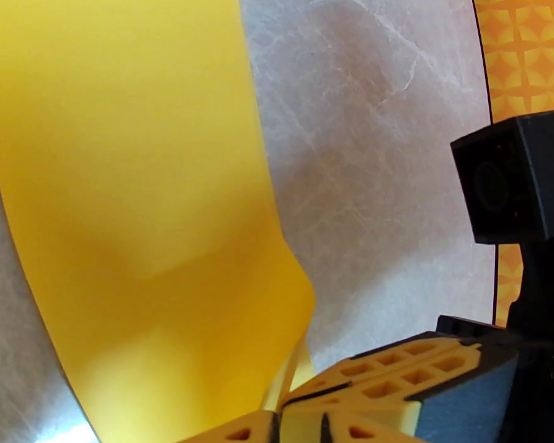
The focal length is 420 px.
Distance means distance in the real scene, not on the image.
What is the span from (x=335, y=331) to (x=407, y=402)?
10.7 centimetres

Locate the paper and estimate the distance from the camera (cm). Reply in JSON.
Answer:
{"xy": [122, 160], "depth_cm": 11.2}

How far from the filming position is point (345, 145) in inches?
8.06

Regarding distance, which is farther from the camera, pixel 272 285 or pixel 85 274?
pixel 272 285

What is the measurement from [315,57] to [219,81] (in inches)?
2.56

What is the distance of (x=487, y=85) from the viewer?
1.846 ft

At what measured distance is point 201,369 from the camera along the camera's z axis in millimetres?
135

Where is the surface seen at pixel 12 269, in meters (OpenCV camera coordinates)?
(-0.066, 0.012, 0.087)

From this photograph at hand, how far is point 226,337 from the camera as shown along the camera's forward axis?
0.14 m

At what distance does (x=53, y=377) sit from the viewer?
0.308ft

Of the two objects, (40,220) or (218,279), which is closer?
(40,220)

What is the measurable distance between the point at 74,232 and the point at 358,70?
0.17 metres

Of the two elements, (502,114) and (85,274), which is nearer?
(85,274)

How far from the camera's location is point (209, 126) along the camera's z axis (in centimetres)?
13.7

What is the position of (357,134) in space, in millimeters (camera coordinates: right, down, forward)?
(42, -45, 214)

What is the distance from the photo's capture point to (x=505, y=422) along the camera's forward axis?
9.9 centimetres

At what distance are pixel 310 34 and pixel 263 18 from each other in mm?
34

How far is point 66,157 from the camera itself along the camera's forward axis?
0.10 m
